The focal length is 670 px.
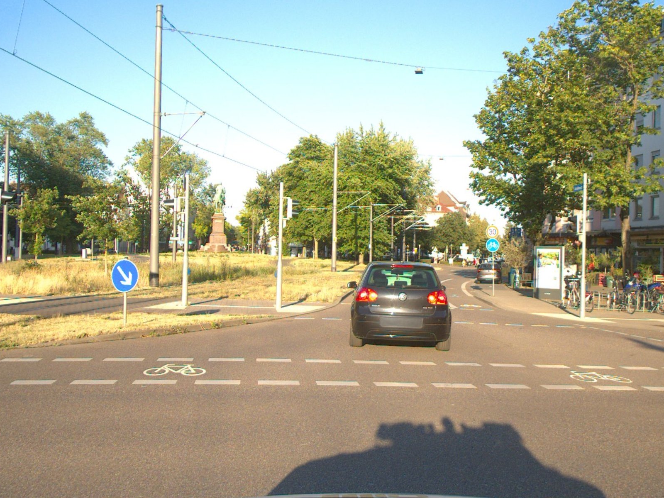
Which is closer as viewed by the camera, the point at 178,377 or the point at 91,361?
the point at 178,377

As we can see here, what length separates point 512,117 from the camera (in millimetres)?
37248

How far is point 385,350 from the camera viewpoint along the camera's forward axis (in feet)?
36.2

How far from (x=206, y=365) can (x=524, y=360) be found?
496 centimetres

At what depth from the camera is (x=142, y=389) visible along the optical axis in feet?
24.1

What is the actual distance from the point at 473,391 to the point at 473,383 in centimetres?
51

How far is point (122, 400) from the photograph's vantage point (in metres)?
6.79

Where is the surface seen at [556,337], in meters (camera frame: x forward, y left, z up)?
(14.31, -4.80, -1.80)

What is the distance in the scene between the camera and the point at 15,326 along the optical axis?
13.1 m

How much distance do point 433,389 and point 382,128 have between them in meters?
72.5

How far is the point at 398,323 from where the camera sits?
34.9 feet

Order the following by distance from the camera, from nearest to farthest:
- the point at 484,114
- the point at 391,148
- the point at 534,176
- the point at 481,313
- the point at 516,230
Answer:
1. the point at 481,313
2. the point at 534,176
3. the point at 484,114
4. the point at 516,230
5. the point at 391,148

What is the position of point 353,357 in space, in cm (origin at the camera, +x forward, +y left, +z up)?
(1010, -33, -156)

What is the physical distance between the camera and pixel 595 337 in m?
14.7

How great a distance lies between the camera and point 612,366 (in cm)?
1015

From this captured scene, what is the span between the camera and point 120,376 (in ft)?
26.8

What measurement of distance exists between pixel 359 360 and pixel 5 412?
493 centimetres

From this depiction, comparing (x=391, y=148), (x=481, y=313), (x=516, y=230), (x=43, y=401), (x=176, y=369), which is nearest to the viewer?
(x=43, y=401)

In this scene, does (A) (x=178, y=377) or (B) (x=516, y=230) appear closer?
(A) (x=178, y=377)

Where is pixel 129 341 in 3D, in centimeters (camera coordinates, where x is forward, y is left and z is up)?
(1154, 347, -151)

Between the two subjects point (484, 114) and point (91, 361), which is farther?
point (484, 114)

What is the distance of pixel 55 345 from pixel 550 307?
18.6 metres

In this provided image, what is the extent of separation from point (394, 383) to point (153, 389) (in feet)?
9.23
